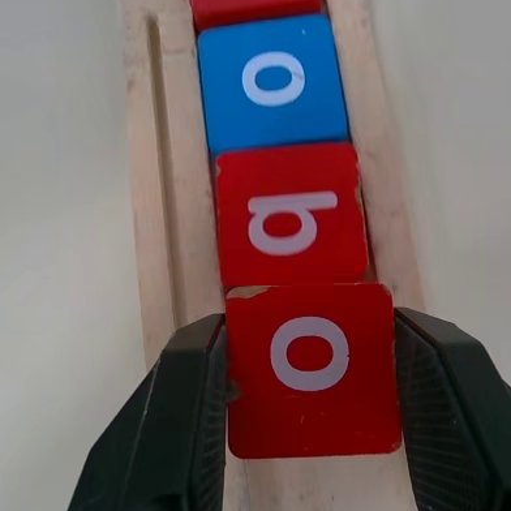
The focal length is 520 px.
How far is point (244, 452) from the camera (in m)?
0.094
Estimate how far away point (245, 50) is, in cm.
12.7
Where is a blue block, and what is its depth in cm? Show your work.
Location: (273, 93)
Endpoints: (202, 92), (339, 76)
Apparent size = √((339 - 202)² + (92 - 76)²) = 138 px
Physical size ≈ 3.4 cm
Distance from the camera = focal length × physical size / apparent size = 520 × 3.4 / 138 = 12.8 cm
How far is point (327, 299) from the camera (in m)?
0.095
